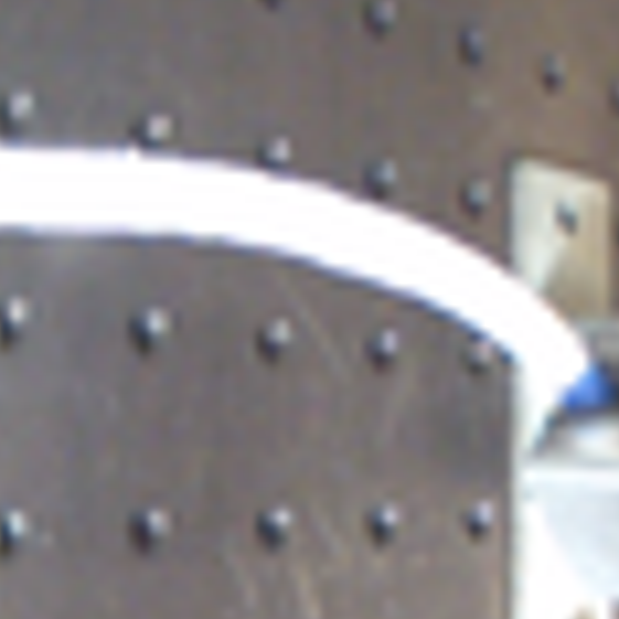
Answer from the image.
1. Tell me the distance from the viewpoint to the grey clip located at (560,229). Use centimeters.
24 cm
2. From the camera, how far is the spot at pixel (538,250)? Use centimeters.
23 cm
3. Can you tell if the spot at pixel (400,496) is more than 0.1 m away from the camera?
yep
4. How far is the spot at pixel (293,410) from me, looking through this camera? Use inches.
8 in
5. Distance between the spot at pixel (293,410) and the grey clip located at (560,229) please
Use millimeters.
75 mm
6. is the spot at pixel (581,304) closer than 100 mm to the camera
nope
